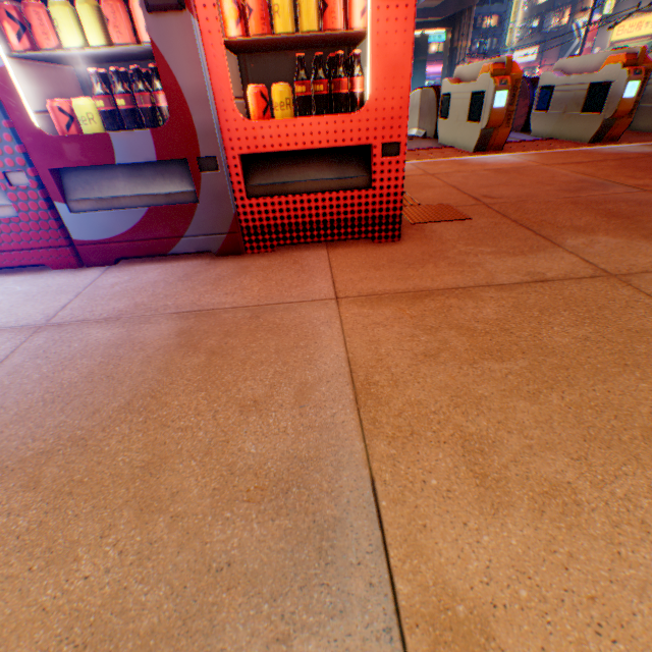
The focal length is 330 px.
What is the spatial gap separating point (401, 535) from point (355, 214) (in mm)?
1915

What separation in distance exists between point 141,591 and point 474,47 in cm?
8284

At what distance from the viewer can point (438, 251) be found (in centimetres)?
216

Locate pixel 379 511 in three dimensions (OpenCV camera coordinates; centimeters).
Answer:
(14, 47, 83)

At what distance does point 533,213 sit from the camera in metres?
2.69

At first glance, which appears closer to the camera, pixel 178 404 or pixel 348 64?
pixel 178 404

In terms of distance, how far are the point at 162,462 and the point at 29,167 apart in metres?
2.09

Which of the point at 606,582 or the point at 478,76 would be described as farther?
the point at 478,76

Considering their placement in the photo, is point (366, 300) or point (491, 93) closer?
point (366, 300)

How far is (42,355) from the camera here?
1.47m

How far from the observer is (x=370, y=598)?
684 millimetres

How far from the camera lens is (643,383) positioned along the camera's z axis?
1.12m

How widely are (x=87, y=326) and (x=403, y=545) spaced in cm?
173

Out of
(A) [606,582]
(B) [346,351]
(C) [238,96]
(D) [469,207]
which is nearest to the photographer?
(A) [606,582]

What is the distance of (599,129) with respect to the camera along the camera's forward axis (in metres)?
5.21

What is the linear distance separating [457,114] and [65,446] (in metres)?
7.02

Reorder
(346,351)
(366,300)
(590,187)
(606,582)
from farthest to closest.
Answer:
(590,187), (366,300), (346,351), (606,582)

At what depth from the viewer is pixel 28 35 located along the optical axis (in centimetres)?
173

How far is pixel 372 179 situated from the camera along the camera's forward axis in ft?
6.90

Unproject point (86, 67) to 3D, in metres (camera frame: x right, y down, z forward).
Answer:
(-1.66, -1.79, 2.26)

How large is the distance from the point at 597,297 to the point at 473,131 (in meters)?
4.91

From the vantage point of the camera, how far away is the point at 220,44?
5.53 feet

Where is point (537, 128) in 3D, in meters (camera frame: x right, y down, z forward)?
(4.24, -3.95, 6.54)
